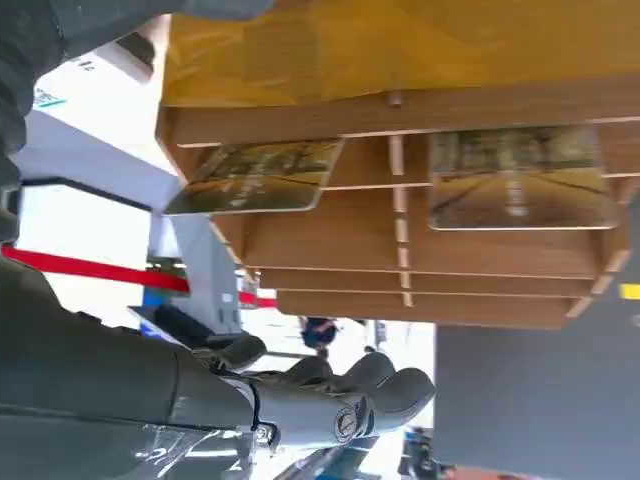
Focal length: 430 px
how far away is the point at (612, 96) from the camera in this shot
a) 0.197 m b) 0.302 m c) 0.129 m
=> c
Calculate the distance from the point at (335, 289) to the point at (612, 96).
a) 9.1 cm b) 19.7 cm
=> b
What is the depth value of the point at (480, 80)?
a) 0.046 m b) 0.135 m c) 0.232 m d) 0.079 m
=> b
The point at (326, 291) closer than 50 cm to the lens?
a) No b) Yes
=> b
